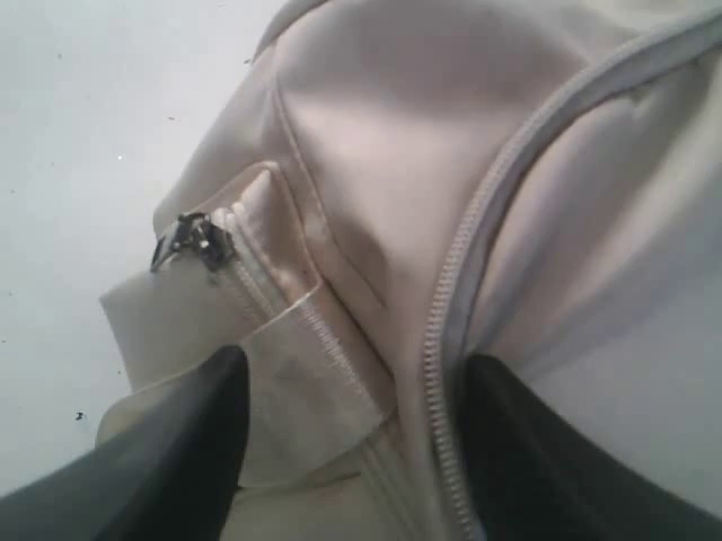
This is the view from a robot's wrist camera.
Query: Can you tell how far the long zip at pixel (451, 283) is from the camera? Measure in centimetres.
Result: about 11.3 cm
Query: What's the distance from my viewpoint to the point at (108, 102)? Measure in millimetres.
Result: about 302 mm
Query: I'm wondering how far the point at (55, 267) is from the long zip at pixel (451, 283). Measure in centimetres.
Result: about 22.5 cm
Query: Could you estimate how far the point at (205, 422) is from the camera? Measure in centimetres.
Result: about 8.8 cm
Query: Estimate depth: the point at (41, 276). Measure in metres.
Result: about 0.264 m
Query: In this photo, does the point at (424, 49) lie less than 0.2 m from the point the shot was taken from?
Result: yes
